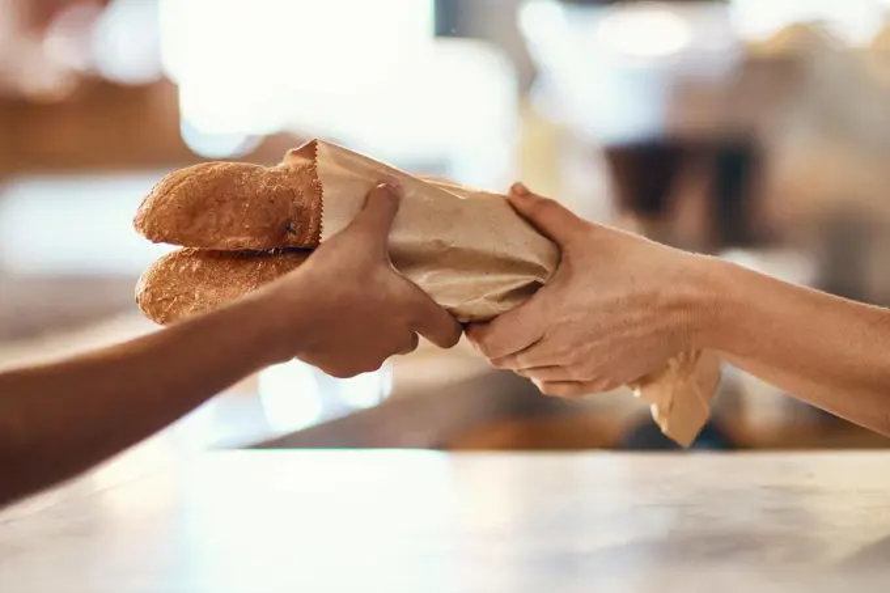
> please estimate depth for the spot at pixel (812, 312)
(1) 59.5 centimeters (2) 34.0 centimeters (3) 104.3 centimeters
3
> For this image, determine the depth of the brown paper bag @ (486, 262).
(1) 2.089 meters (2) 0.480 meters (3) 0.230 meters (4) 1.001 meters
4
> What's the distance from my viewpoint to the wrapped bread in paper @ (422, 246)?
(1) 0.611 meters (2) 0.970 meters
2
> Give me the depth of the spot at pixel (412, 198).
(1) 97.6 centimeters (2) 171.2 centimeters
1
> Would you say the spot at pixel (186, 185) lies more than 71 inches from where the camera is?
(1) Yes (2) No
2
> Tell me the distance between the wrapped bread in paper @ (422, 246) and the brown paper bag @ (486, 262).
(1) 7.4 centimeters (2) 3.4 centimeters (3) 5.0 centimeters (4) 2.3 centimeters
3
